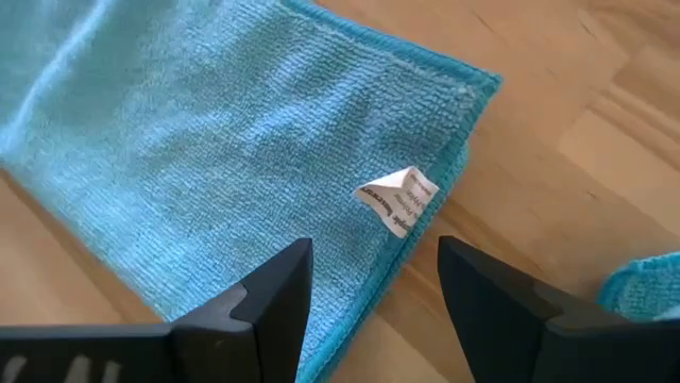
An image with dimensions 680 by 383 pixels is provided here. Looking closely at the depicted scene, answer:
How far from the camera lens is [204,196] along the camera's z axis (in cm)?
15.6

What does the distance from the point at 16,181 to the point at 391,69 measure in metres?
0.22

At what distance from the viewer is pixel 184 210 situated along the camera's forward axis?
0.522ft

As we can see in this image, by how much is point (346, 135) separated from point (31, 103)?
18.3 centimetres

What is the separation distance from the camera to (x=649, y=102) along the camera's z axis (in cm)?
11.3

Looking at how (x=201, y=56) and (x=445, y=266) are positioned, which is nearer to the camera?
(x=445, y=266)

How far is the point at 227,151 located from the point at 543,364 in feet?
0.44

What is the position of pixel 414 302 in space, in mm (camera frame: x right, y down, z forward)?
(26, 42, 131)

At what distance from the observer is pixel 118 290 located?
0.556 ft

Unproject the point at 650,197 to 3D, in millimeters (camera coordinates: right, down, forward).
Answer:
(100, 2, 112)

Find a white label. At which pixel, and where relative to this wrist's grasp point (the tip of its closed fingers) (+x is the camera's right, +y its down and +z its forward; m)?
[398, 199], offset (0.007, -0.016, 0.007)

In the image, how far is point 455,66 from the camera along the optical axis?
0.12 metres

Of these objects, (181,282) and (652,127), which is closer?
(652,127)

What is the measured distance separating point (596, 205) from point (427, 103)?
67 mm

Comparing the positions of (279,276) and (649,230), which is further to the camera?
(649,230)

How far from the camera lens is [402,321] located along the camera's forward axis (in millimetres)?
132

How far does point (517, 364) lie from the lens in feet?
0.21

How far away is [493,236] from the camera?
0.408 ft
